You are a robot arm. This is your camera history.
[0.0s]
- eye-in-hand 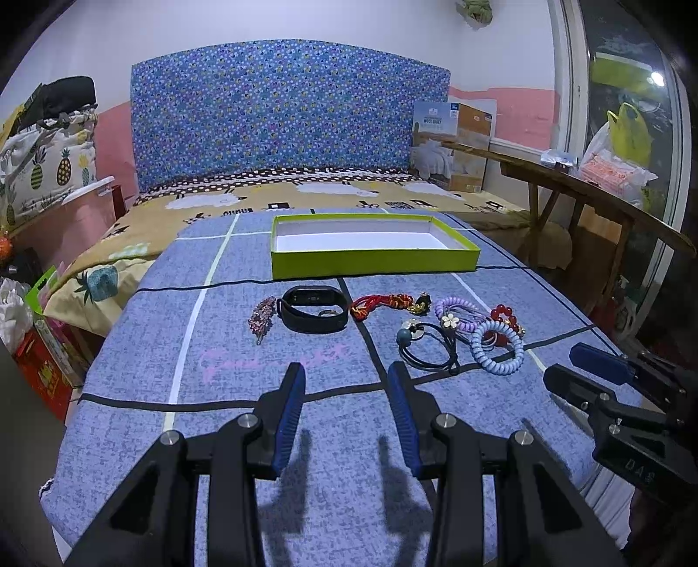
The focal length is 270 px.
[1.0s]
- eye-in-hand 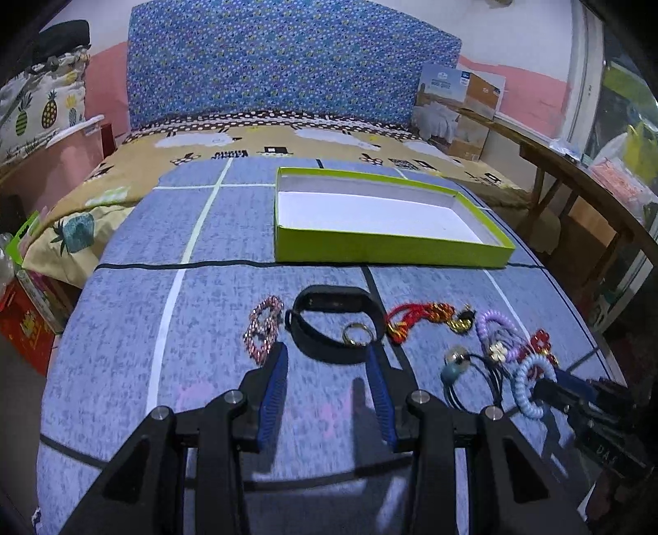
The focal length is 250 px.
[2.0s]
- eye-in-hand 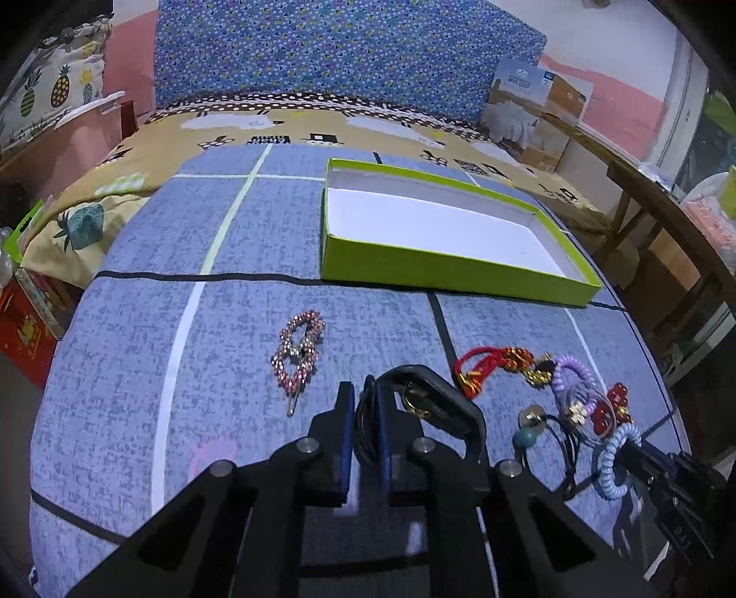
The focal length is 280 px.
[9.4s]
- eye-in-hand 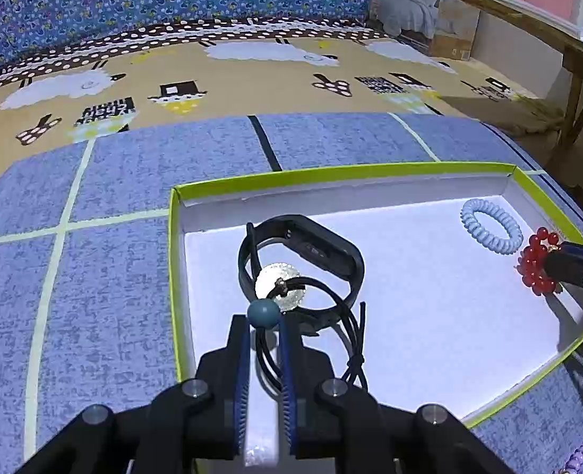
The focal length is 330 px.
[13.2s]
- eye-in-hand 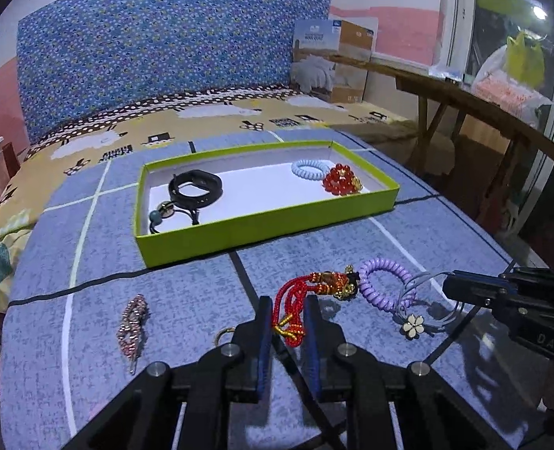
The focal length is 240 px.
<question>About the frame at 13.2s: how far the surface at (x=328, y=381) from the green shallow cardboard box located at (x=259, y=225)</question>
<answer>15.0 cm.</answer>
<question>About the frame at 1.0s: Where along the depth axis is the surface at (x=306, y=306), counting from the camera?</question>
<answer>17.4 cm.</answer>
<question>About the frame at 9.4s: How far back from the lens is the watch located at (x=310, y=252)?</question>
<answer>17.6 cm.</answer>
